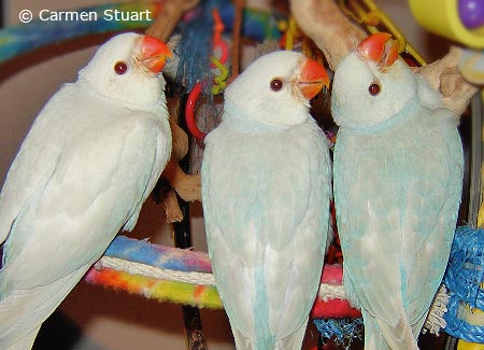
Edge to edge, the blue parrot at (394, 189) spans 6.4 cm.
